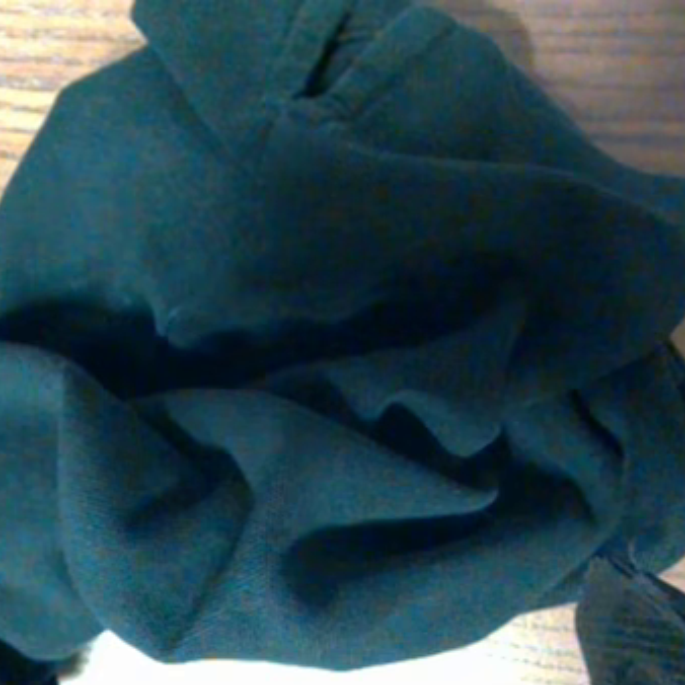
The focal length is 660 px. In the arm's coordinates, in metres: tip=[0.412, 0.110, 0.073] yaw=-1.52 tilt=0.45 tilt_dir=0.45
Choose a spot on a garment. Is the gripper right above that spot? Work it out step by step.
Garment: at (298, 408)
Spot straight below the gripper: (292, 537)
Offset right in the picture ≈ 0.000 m
Offset up in the picture ≈ 0.025 m
Picture right, in the arm's axes = (cos(yaw), sin(yaw)) = (cos(-1.52), sin(-1.52)) = (0.051, -0.999)
Picture up, in the arm's axes = (-sin(yaw), cos(yaw)) = (0.999, 0.051)
Move = offset right · picture right + offset up · picture up = 0.000 · (0.051, -0.999) + 0.025 · (0.999, 0.051) = (0.025, 0.001) m
Target = tip + move = (0.412, 0.110) + (0.025, 0.001) = (0.437, 0.111) m
Distance to move = √(0.025² + 0.001²) = 0.025 m
Lined up (within 0.02 m)? 0.025 ≥ 0.02, so no
